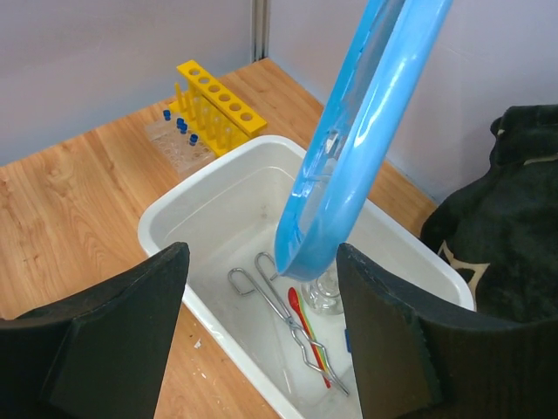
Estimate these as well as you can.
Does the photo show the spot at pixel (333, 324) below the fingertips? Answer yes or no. Yes.
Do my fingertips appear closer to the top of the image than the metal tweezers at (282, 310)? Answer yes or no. Yes.
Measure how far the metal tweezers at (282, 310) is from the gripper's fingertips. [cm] 38.5
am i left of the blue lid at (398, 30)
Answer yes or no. Yes.
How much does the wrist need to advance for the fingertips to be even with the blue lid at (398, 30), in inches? 2.6
